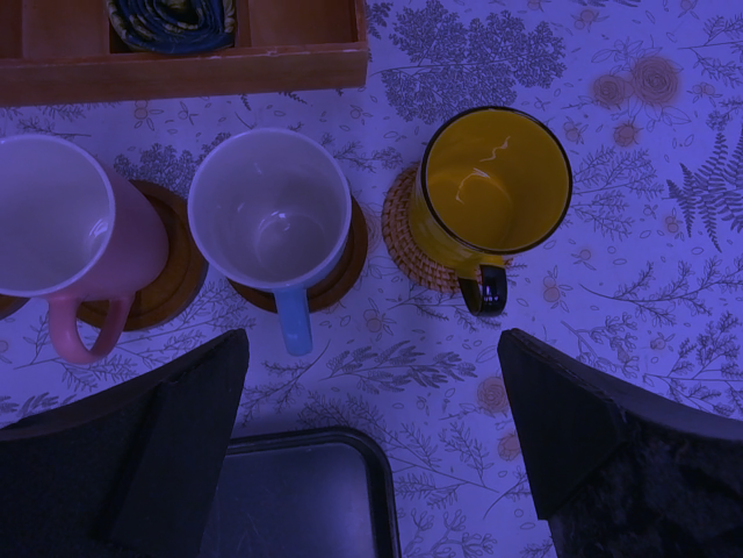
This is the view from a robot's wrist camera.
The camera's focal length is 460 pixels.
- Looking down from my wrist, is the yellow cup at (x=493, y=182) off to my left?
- no
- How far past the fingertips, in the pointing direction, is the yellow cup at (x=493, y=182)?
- 0.194 m
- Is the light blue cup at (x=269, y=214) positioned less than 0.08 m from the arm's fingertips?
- no
